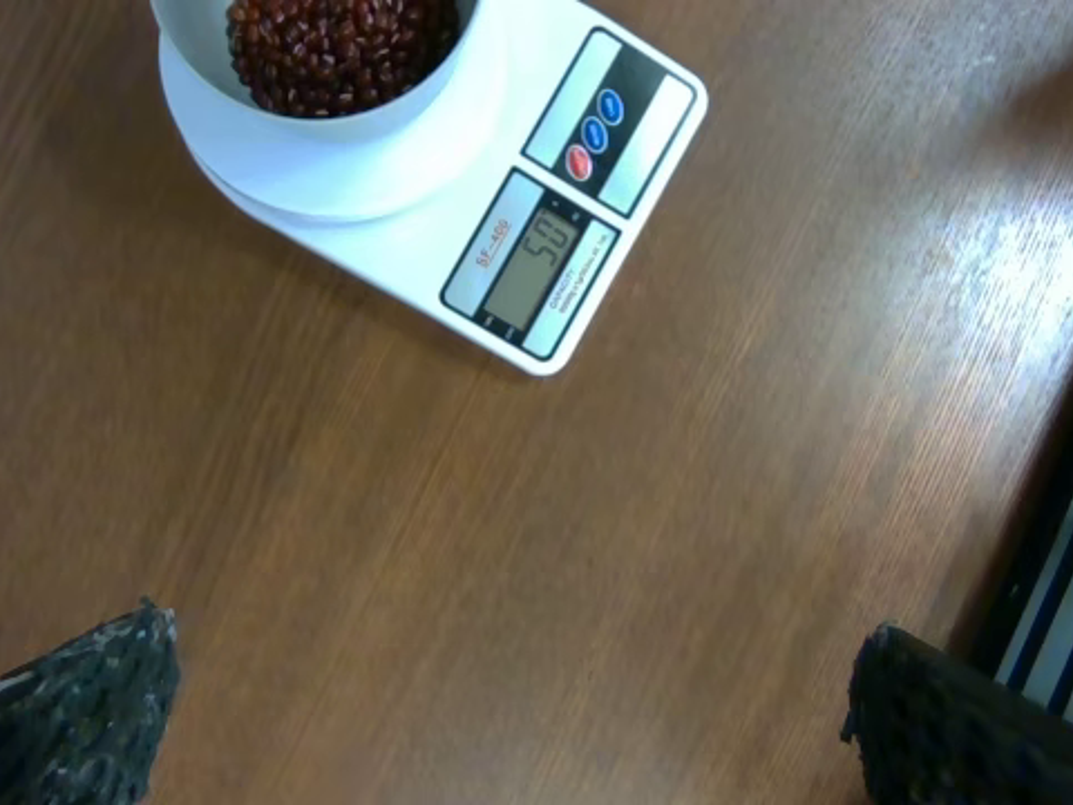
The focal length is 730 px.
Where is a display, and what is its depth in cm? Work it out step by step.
Location: (548, 242)
Opposite edges: (501, 321), (563, 217)
Size in pixels = sqrt((563 - 501)^2 + (321 - 217)^2) = 121 px
Real size: about 5.3 cm
Distance = focal length * real size / size in pixels = 730 * 5.3 / 121 = 32.0 cm
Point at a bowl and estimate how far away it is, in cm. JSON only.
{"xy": [204, 54], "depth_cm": 27.0}
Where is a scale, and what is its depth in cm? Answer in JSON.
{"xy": [483, 209], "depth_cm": 31.4}
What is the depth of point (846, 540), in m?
0.333
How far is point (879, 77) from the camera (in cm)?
34.4
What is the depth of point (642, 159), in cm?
32.3
